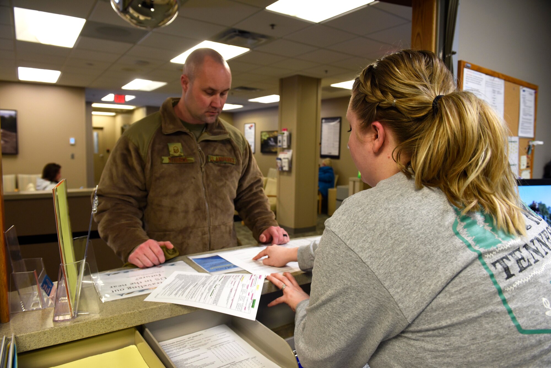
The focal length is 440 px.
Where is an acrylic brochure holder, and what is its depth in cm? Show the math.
Position in the image: (25, 279)
Endpoints: (11, 227), (34, 309)
Apparent size = √((34 - 11)² + (309 - 227)²) = 85 px
Actual size ≈ 20.1 cm
Distance from the camera = focal length · actual size / apparent size = 440 · 20.1 / 85 = 104.0 cm
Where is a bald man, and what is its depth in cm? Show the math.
Position in the image: (183, 176)
Endpoints: (147, 266), (226, 63)
Apparent size = √((226 - 147)² + (266 - 63)²) = 218 px
Actual size ≈ 84.7 cm
Distance from the camera = focal length · actual size / apparent size = 440 · 84.7 / 218 = 171.0 cm
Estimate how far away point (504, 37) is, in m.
1.918
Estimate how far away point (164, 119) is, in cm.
174.0
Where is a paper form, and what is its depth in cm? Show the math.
Position in the image: (212, 292)
Endpoints: (155, 289), (259, 295)
Apparent size = √((259 - 155)² + (295 - 289)²) = 104 px
Actual size ≈ 26.4 cm
Distance from the camera = focal length · actual size / apparent size = 440 · 26.4 / 104 = 111.7 cm
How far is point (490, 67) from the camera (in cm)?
183.6
